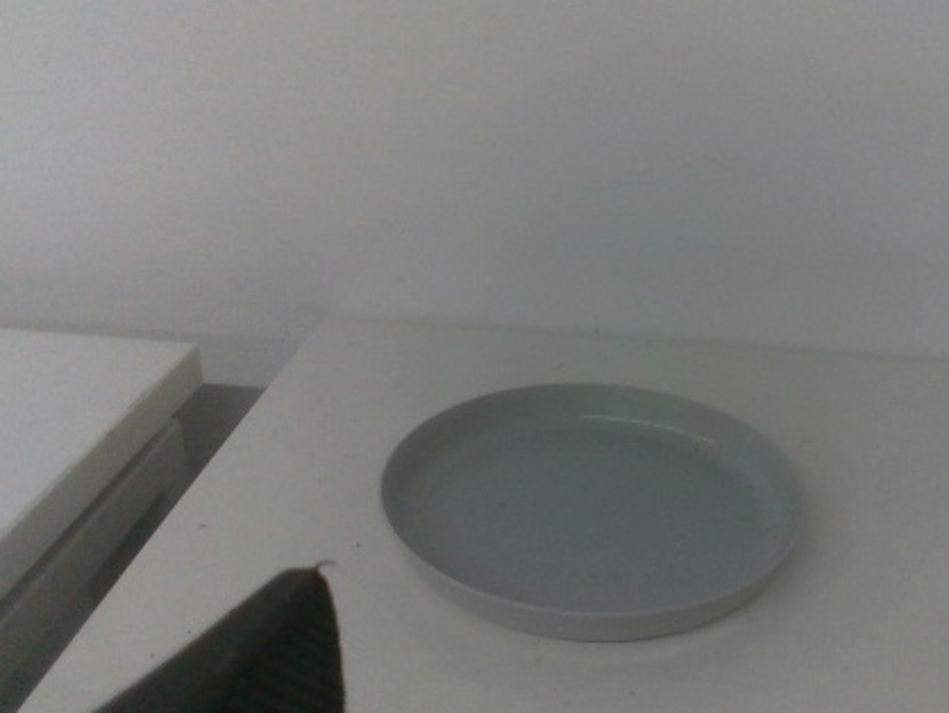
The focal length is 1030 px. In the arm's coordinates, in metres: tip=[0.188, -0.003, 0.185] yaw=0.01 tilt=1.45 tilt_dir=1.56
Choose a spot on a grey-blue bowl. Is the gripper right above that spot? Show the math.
Grey-blue bowl: at (589, 507)
Where the gripper would land: below the picture
Error right in the picture ≈ 0.002 m
Error up in the picture ≈ 0.289 m
Picture right, in the arm's axes = (cos(yaw), sin(yaw)) = (cos(0.01), sin(0.01)) = (1.000, 0.010)
Picture up, in the arm's axes = (-sin(yaw), cos(yaw)) = (-0.010, 1.000)
Move = error right × picture right + error up × picture up = 0.002 × (1.000, 0.010) + 0.289 × (-0.010, 1.000) = (-0.001, 0.289) m
Goal = tip + move = (0.188, -0.003) + (-0.001, 0.289) = (0.187, 0.286) m
Distance to move = √((-0.001)² + 0.289²) = 0.289 m
Lined up (within 0.02 m)? 0.289 ≥ 0.02, so no
